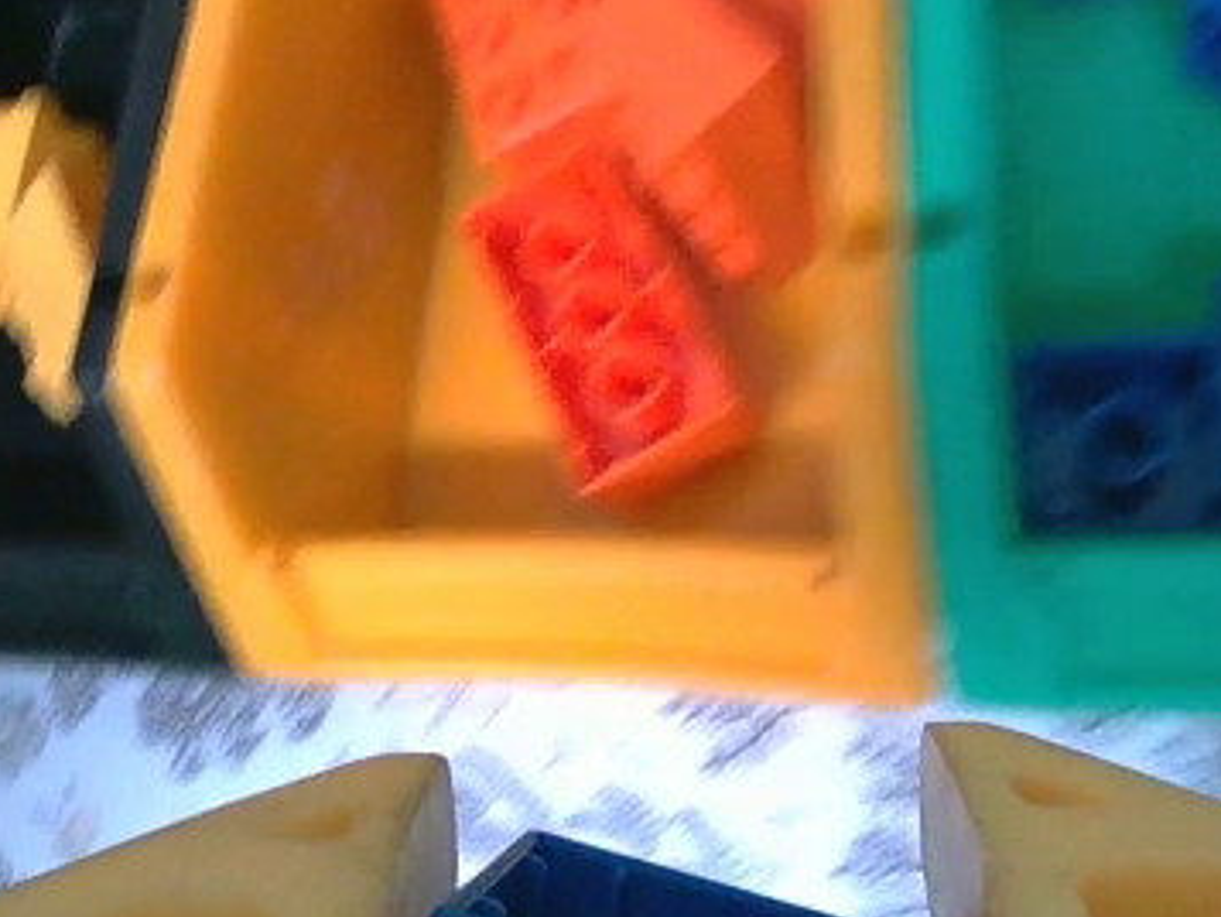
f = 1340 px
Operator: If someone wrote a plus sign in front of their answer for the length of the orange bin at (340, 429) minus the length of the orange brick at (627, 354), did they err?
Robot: no
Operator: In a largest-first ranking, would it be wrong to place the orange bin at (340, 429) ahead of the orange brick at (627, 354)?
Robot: no
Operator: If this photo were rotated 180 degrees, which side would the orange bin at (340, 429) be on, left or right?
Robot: right
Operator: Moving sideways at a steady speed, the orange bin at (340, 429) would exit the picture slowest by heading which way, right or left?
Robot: right
